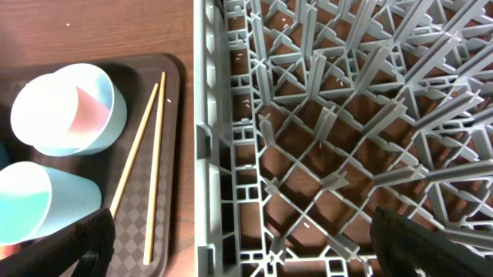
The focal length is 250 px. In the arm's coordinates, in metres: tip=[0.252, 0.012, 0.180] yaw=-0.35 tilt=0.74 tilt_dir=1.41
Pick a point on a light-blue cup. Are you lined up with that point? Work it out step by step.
Light-blue cup: pixel (29, 189)
Where the gripper would land, going straight down: (274, 219)
Error right in the image ~ -0.263 m
Error up in the image ~ 0.029 m
Image right, in the arm's axes = (cos(yaw), sin(yaw)) = (cos(-0.35), sin(-0.35)) = (0.939, -0.343)
Image up, in the arm's axes = (-sin(yaw), cos(yaw)) = (0.343, 0.939)
Move = error right * image right + error up * image up = -0.263 * (0.939, -0.343) + 0.029 * (0.343, 0.939) = (-0.237, 0.117) m
Goal = tip + move = (0.252, 0.012) + (-0.237, 0.117) = (0.015, 0.129) m
Length of the move = sqrt((-0.237)**2 + 0.117**2) = 0.264 m
Lined up (within 0.02 m)? 0.264 >= 0.02, so no
